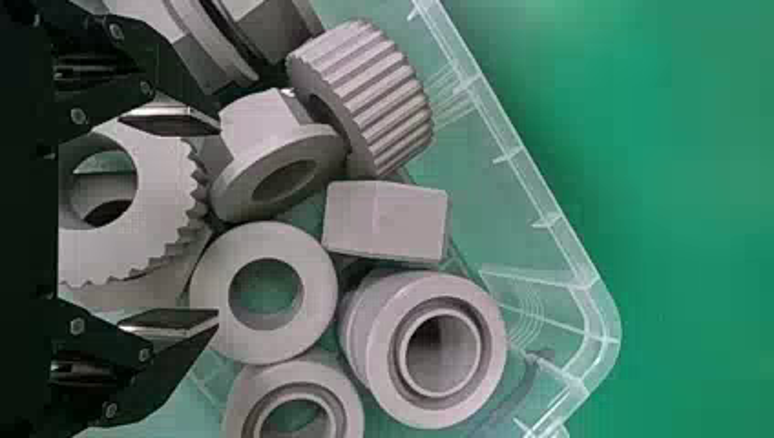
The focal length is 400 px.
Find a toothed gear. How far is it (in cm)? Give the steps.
Pixel: (353, 75)
Edges: (324, 35), (408, 160)
Size in pixels = √((408 - 324)² + (160 - 35)²) = 151 px
Physical size ≈ 9.3 cm
Depth = focal length · physical size / size in pixels = 400 · 9.3 / 151 = 24.6 cm
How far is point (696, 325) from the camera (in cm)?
45.9
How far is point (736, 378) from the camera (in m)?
0.47
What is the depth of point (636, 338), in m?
0.43
